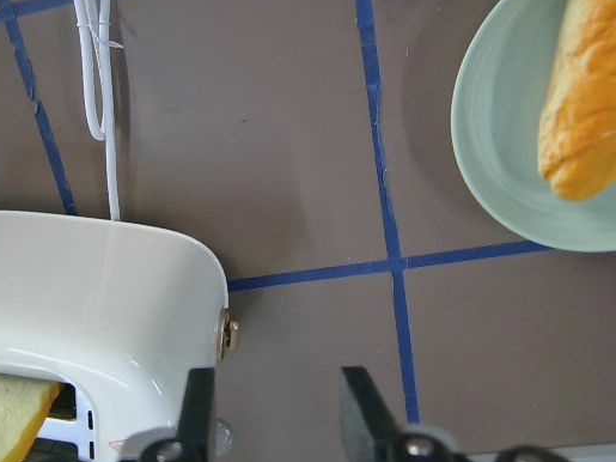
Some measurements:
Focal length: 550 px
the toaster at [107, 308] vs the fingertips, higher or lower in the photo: Higher
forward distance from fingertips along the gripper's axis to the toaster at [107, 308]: 16.4 centimeters
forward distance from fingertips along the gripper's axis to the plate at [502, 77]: 20.8 centimeters
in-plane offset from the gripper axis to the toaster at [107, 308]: 8.8 centimeters to the left / 2.0 centimeters down
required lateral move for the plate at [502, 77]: Right
